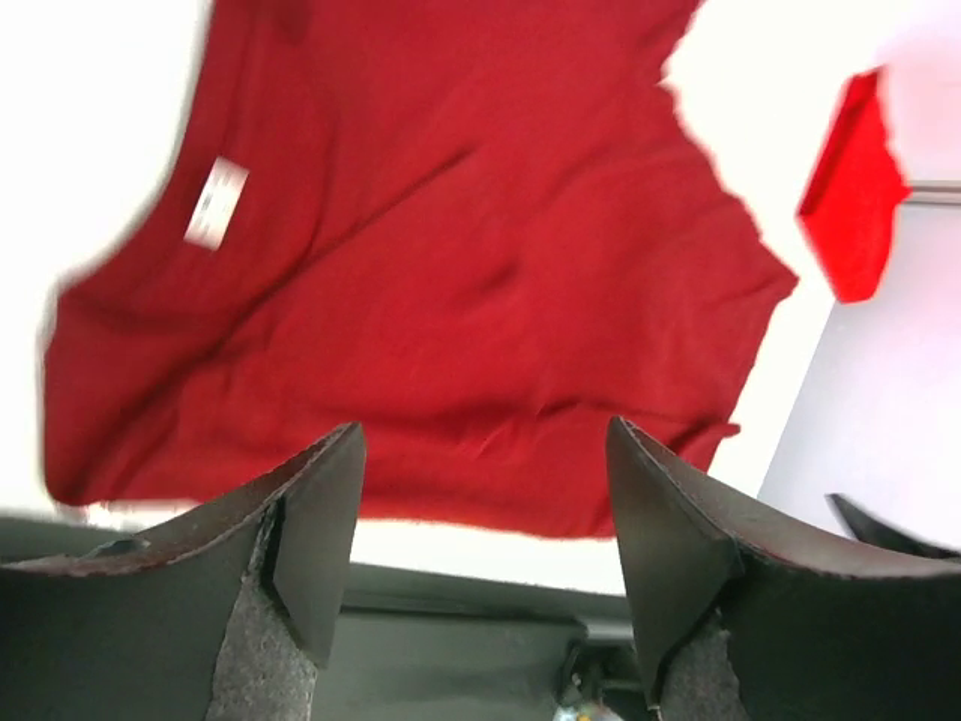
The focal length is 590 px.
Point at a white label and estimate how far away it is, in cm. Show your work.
Position in the image: (225, 181)
Endpoints: (201, 244), (232, 164)
Size in the image = √((232 - 201)² + (244 - 164)²) = 86 px
True size ≈ 3.8 cm
Distance = focal length × true size / size in the image = 590 × 3.8 / 86 = 26.1 cm
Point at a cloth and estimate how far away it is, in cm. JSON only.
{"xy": [485, 256], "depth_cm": 36.5}
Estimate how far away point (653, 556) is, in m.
0.107
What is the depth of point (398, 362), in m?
0.343
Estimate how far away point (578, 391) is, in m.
0.464
